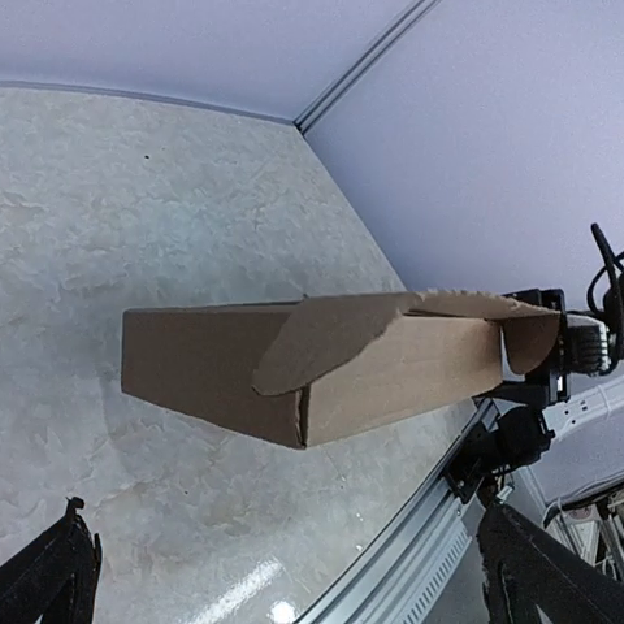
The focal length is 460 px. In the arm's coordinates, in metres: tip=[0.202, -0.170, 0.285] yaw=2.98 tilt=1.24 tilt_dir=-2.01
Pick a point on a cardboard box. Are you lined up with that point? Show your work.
Cardboard box: pixel (303, 373)
Where the gripper would land if lowered vertically: (48, 581)
Offset right in the image ≈ 0.044 m
Offset up in the image ≈ 0.081 m
Image right, in the arm's axes = (cos(yaw), sin(yaw)) = (cos(2.98), sin(2.98)) = (-0.987, 0.161)
Image up, in the arm's axes = (-sin(yaw), cos(yaw)) = (-0.161, -0.987)
Move = offset right × image right + offset up × image up = 0.044 × (-0.987, 0.161) + 0.081 × (-0.161, -0.987) = (-0.056, -0.073) m
New position = tip + move = (0.202, -0.170) + (-0.056, -0.073) = (0.146, -0.243) m
Distance to move = √((-0.056)² + (-0.073)²) = 0.092 m
Lined up (within 0.02 m)? 0.092 ≥ 0.02, so no
